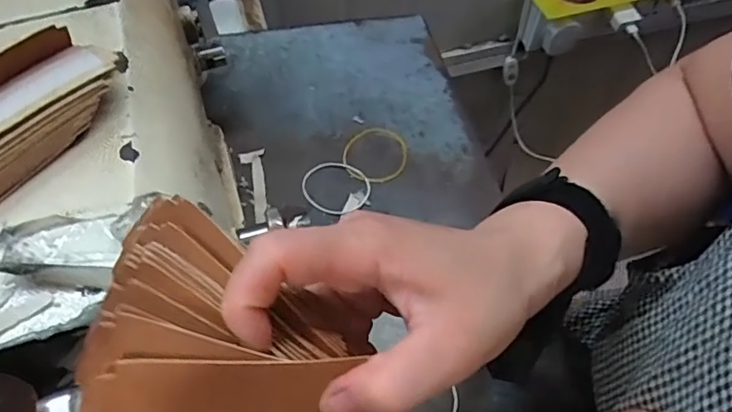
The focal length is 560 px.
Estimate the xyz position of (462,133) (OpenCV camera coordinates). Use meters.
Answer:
(0.080, -0.061, 0.468)

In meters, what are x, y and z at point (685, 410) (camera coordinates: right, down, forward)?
(0.126, 0.081, 0.230)

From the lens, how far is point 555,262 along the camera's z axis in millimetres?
241

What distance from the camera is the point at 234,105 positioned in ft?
1.582

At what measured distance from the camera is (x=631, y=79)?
3.195ft

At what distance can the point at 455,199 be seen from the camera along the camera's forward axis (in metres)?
0.443

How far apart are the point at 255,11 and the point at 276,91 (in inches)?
5.36

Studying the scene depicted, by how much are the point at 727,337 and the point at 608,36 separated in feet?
2.526

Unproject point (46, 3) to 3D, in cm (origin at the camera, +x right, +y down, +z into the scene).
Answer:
(-20.9, -13.2, 34.8)

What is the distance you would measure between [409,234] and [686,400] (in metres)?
0.129

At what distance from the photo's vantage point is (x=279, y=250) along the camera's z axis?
0.642ft

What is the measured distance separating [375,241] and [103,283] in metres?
0.121

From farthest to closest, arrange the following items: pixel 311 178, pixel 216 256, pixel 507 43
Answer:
pixel 507 43 → pixel 311 178 → pixel 216 256

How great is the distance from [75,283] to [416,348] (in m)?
0.149

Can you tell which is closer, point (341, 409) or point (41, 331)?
point (341, 409)

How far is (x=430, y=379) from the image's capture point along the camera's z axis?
0.188 m

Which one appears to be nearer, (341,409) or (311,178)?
(341,409)

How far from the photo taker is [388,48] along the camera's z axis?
1.714ft

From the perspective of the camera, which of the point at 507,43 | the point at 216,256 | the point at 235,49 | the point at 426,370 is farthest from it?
the point at 507,43

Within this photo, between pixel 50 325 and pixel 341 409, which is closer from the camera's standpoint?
pixel 341 409

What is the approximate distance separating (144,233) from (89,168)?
0.076 meters

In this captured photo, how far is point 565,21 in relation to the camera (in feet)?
2.641

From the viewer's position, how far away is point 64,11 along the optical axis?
33.9 centimetres
